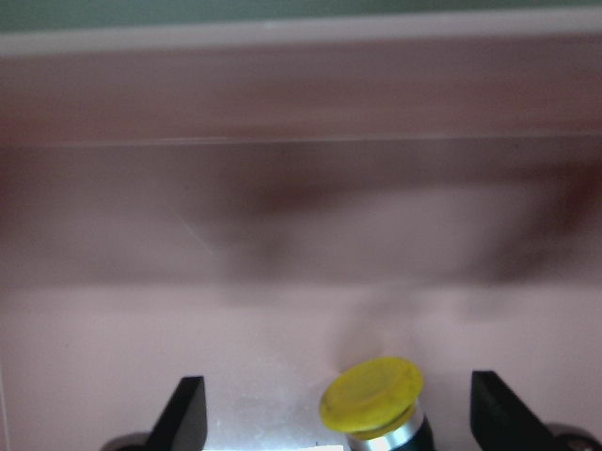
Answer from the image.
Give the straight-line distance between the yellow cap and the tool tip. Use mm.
My estimate: 20 mm.
